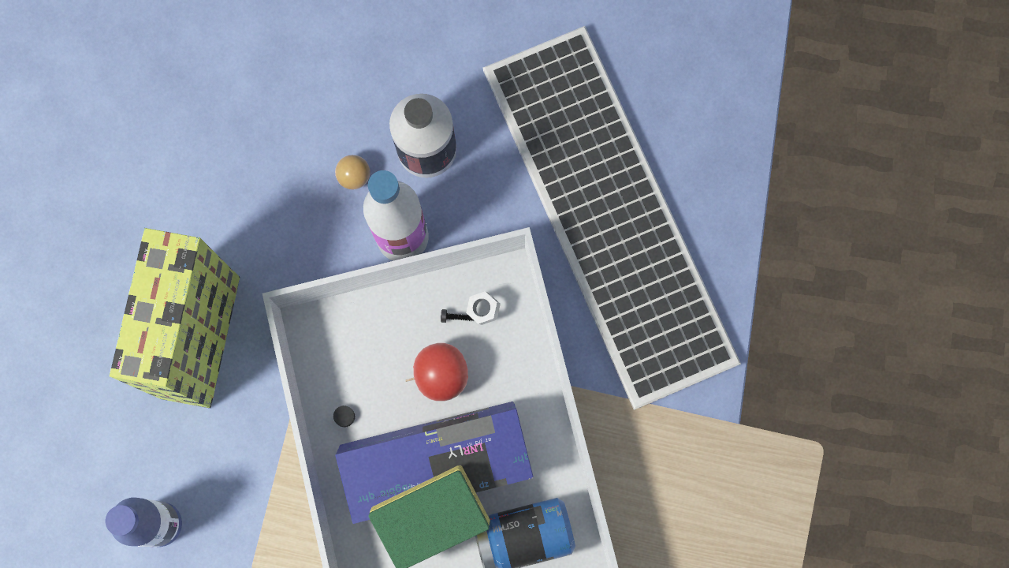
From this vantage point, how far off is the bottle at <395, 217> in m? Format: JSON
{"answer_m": 1.47}
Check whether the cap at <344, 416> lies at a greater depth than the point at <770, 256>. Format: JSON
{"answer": false}
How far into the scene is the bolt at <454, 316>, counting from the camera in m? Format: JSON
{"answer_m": 1.60}
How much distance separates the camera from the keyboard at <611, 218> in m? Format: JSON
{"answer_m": 1.62}
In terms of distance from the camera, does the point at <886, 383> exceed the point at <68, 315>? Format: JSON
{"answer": true}
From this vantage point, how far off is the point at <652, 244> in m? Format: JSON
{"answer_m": 1.61}
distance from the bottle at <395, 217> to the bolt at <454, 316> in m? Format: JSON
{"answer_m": 0.18}
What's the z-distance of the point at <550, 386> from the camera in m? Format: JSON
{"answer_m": 1.60}
